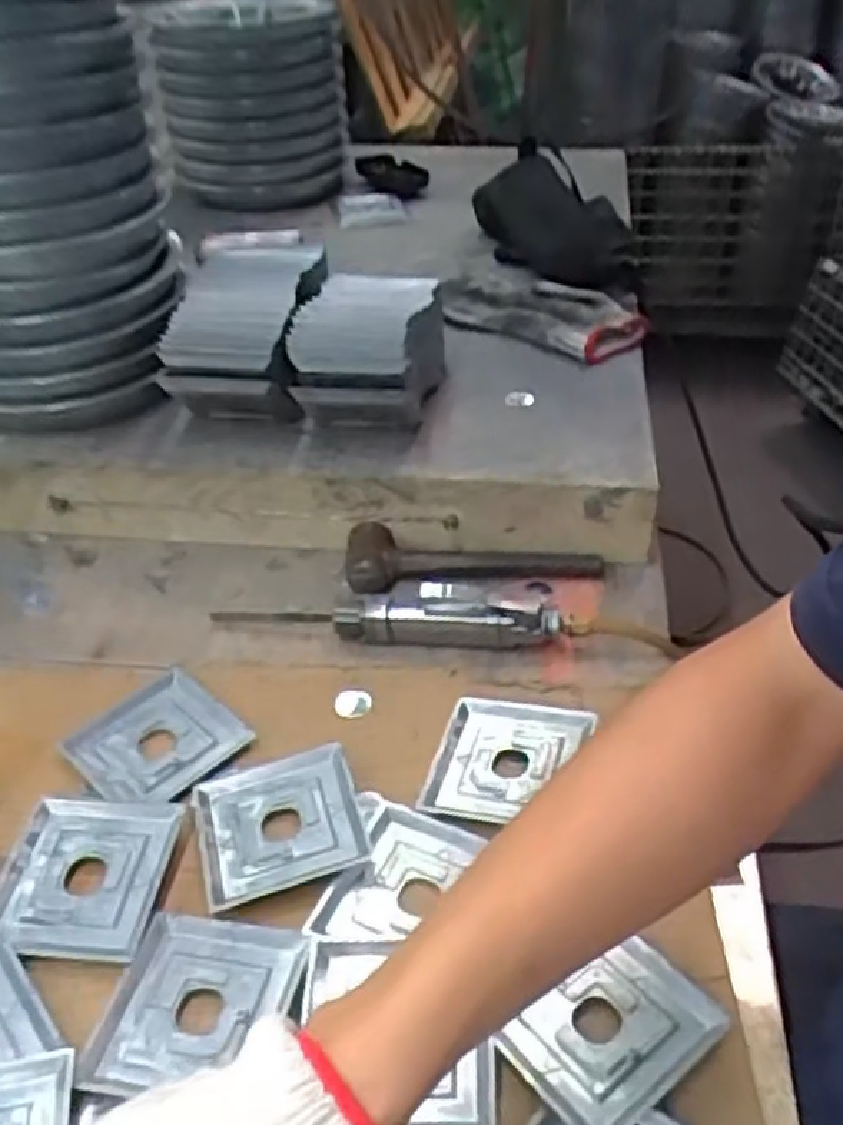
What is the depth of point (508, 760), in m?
0.561
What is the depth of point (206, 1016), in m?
0.453
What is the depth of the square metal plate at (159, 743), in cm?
59.7
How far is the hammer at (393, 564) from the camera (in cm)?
72.2
